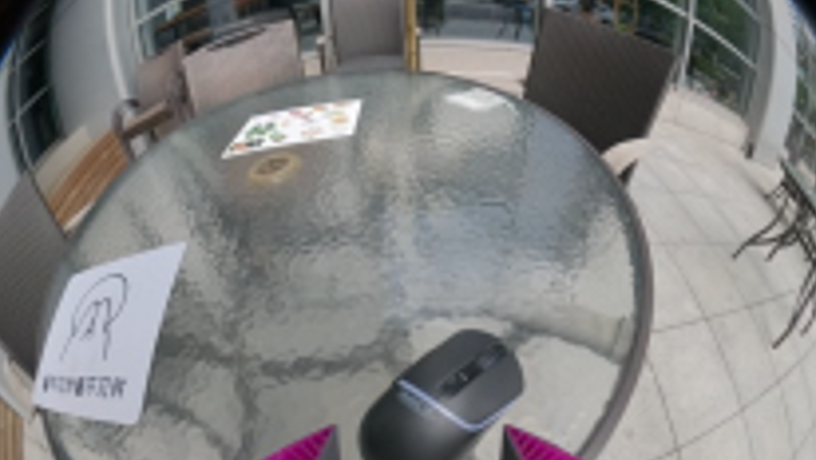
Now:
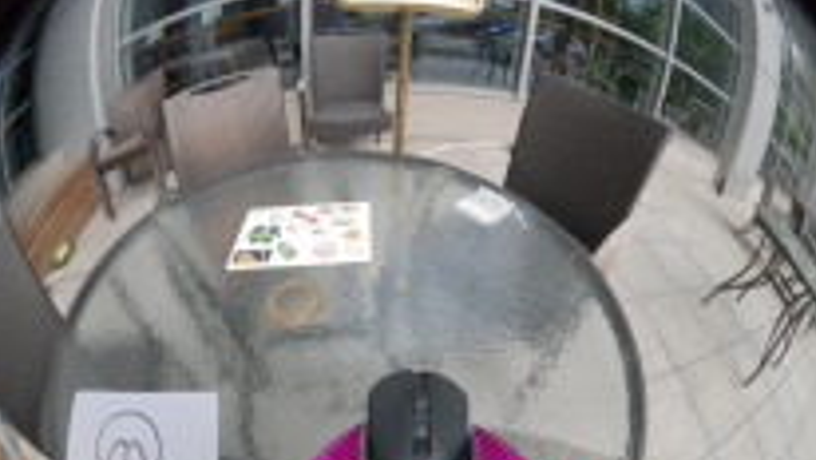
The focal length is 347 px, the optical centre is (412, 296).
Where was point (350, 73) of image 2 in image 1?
[370, 29]
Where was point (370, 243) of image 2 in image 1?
[356, 124]
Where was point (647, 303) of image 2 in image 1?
[676, 250]
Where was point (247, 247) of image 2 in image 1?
[243, 141]
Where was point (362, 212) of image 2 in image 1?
[354, 106]
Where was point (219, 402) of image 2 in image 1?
[187, 249]
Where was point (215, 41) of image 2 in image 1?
[236, 12]
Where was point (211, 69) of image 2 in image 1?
[233, 36]
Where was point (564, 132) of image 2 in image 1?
[574, 62]
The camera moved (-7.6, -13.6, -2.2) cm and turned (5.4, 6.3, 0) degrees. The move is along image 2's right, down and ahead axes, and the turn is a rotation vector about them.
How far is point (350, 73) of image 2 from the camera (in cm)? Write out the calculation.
Same point in image 1: (370, 29)
Lens distortion: too large to triangulate
Estimated depth ~ 200.8 cm
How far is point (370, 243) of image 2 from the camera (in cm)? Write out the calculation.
Same point in image 1: (356, 124)
Lens distortion: too large to triangulate
Estimated depth ~ 50.6 cm
